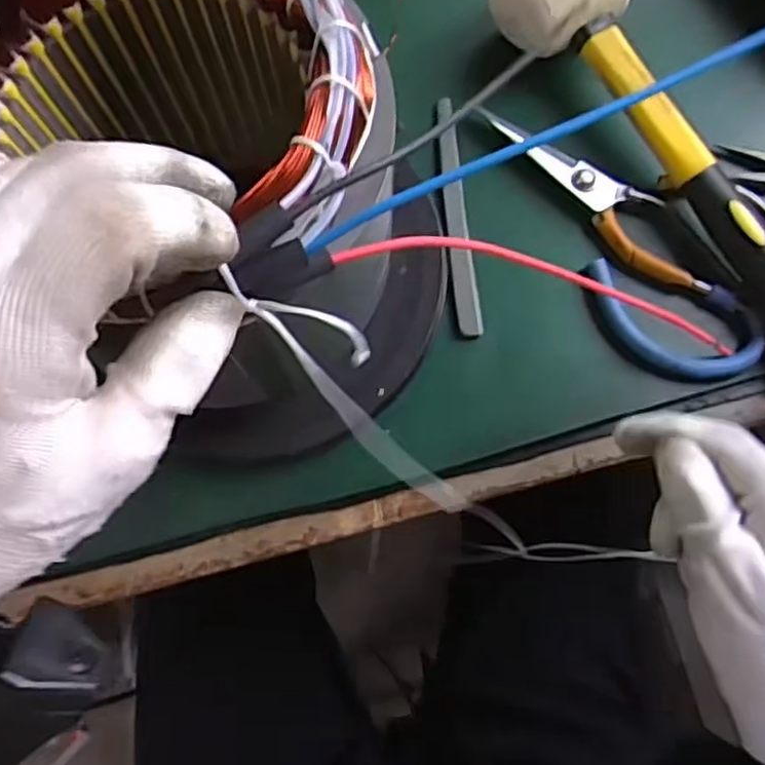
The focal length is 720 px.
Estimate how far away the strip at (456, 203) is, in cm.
37.5
